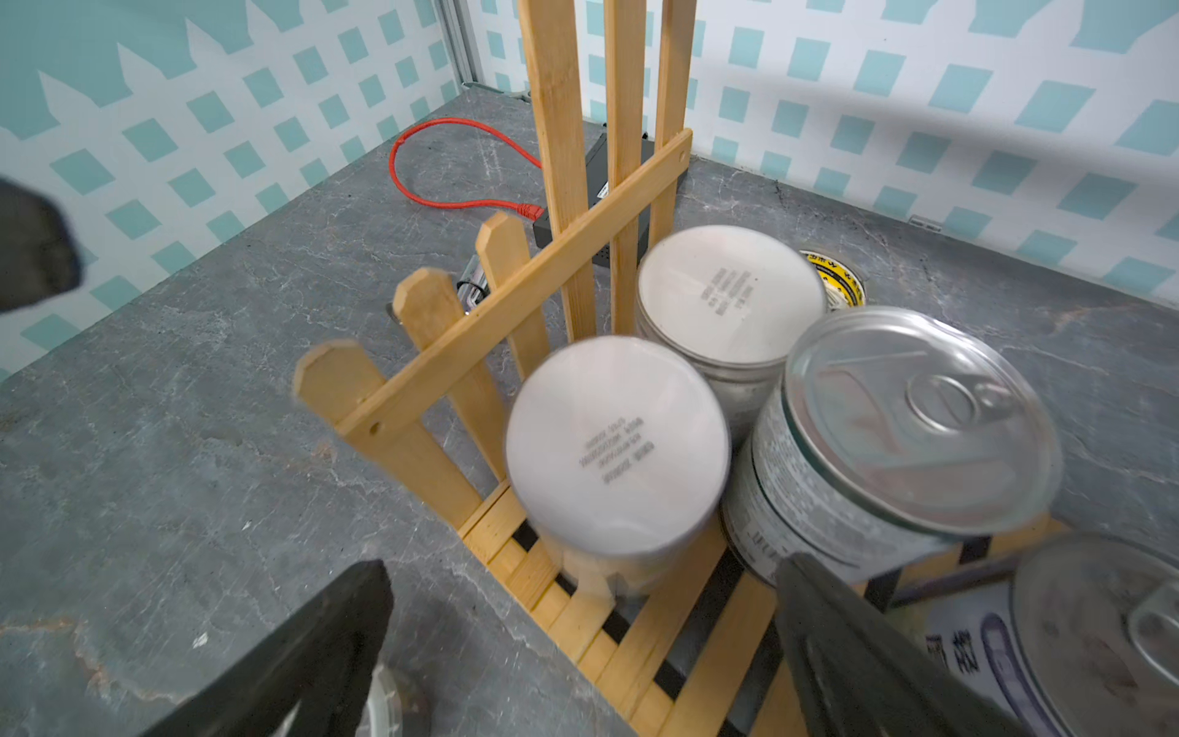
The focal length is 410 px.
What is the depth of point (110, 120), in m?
0.385
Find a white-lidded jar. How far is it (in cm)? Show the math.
Position in the image: (616, 451)
Opposite edges: (532, 374), (694, 536)
Apparent span = √((694 − 532)² + (536 − 374)²) = 229 px
True span ≈ 8.4 cm
Depth = focal length × true span / apparent span = 410 × 8.4 / 229 = 15.0 cm
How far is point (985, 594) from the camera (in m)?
0.145
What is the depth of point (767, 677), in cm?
20.0
